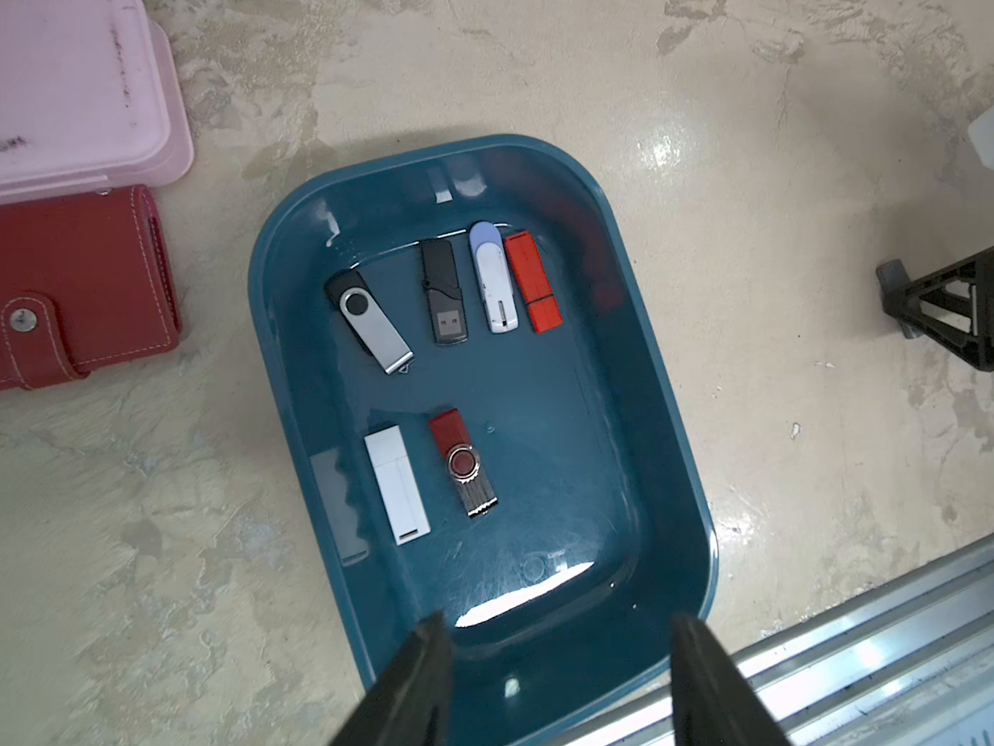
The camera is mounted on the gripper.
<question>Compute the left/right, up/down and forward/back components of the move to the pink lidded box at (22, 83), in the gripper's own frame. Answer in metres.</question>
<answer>Measured from the fingertips in the gripper's frame, the pink lidded box at (22, 83) lies 0.243 m left, 0.097 m up and 0.184 m forward.</answer>
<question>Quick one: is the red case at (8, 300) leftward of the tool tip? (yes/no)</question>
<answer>Yes</answer>
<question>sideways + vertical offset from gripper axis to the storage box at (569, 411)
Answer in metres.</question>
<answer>To center the storage box at (569, 411) on the tool axis, the gripper moves 0.001 m right and 0.061 m down.</answer>
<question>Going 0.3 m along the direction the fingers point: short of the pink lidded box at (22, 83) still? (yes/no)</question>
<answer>No</answer>
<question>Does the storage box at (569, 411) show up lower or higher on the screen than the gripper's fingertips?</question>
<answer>In the picture, the storage box at (569, 411) appears higher than the gripper's fingertips.</answer>
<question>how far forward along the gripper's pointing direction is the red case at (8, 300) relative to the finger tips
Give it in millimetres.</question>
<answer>Counting only the direction the gripper points, the red case at (8, 300) is ahead of the jaw tips by 142 mm.</answer>
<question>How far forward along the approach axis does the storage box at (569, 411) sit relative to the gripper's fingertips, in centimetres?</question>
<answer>Counting only the direction the gripper points, the storage box at (569, 411) is ahead of the jaw tips by 18.0 cm.</answer>
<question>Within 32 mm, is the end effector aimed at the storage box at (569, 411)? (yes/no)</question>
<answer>No</answer>
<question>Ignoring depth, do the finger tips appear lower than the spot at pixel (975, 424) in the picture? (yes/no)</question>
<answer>Yes.</answer>
